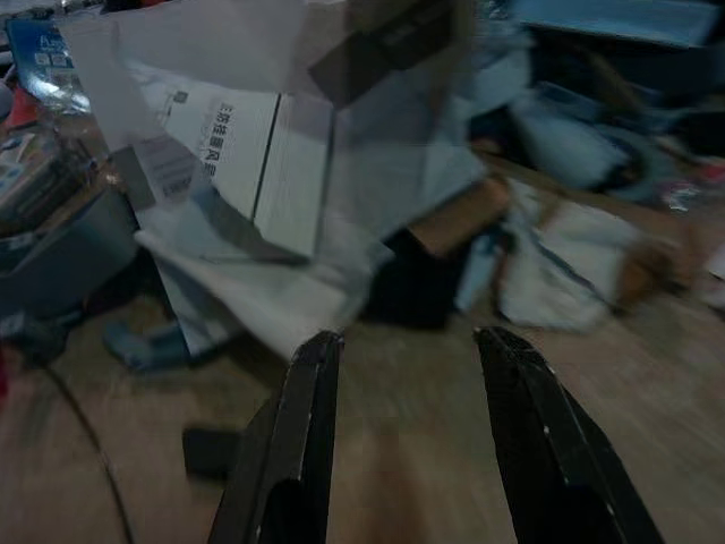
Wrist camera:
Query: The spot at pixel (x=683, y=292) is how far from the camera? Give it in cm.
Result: 21.2cm
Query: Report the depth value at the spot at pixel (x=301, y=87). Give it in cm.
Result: 23.4cm
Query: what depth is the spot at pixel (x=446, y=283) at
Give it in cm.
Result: 20.3cm
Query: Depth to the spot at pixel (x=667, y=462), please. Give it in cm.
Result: 16.8cm
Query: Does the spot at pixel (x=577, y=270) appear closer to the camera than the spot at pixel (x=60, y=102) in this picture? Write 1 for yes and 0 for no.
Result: 1
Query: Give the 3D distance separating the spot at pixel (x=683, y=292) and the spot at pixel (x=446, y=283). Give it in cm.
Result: 11.2cm
